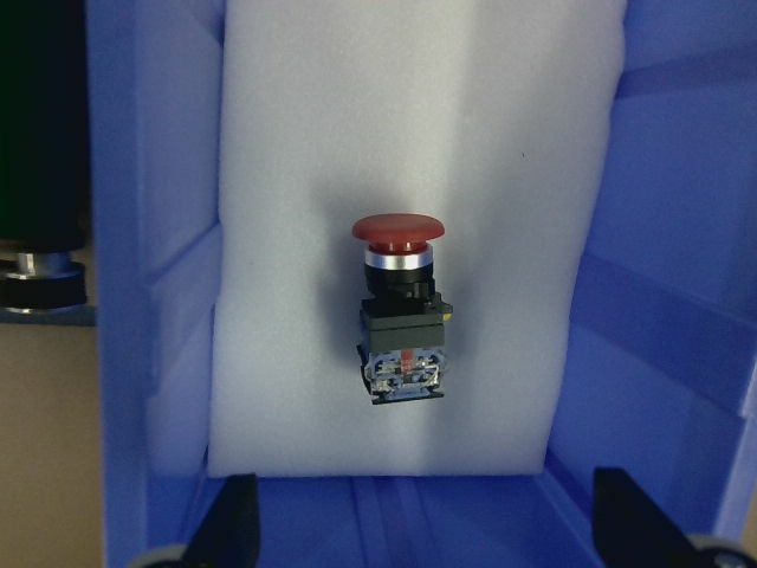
Operator: Quick one: depth of the blue bin at (658, 399) (m)?
Robot: 0.215m.
Operator: Estimate the actual length of the red button at (398, 233). Measure in m.
Robot: 0.037m.
Operator: What distance is the red button at (398, 233) from the camera at (m)?
Robot: 0.220m.
Operator: If you measured straight from the blue bin at (658, 399) to the red button at (398, 233) with a ruler, what would you get (m)?
Robot: 0.121m.
